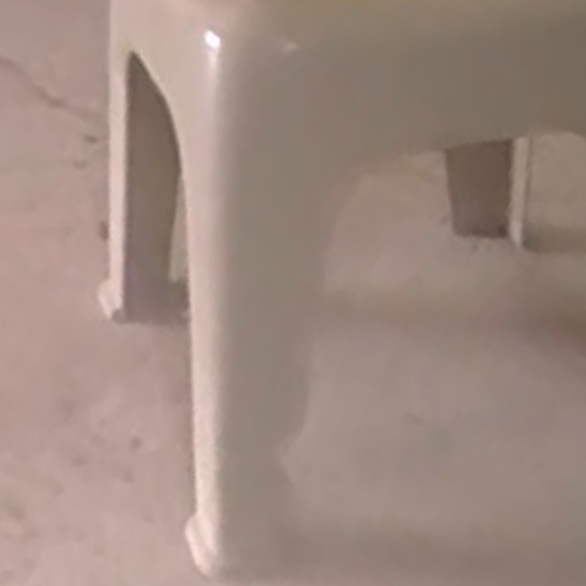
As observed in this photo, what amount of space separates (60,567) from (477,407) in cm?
28.5

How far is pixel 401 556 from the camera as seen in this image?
0.768 m

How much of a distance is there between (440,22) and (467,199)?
44.7cm

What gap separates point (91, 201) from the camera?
3.779ft

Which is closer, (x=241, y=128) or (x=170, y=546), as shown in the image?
(x=241, y=128)

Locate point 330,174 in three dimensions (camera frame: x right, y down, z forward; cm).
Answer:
(2.1, -6.5, 75.4)

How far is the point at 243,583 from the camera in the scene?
29.54 inches

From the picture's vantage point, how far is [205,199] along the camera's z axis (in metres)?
0.703

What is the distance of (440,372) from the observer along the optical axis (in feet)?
2.976

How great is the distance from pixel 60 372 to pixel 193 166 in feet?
0.922

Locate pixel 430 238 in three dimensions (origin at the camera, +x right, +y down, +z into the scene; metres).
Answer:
(0.112, -0.044, 1.111)

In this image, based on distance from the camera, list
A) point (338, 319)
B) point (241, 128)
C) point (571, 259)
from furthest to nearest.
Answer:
point (571, 259), point (338, 319), point (241, 128)

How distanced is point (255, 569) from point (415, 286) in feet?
1.166

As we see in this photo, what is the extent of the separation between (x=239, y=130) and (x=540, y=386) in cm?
33.3

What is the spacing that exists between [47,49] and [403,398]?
2.351 feet

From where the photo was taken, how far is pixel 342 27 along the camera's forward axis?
715mm

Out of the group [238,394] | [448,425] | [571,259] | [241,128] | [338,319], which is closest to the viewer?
[241,128]

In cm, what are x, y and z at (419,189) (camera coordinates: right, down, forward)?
(10.5, -8.5, 113.9)

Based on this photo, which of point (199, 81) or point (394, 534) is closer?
point (199, 81)

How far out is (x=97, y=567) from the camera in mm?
769

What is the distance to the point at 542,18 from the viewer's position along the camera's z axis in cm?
68.1

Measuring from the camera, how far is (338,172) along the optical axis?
2.473ft

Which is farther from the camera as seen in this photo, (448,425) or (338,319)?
(338,319)
